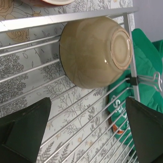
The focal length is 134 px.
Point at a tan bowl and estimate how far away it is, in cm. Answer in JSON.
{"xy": [94, 51], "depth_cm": 15.3}
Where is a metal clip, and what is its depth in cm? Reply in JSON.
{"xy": [150, 81], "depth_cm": 26.5}
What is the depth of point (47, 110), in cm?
13.5
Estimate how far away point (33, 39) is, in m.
0.180
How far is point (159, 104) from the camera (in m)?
0.434
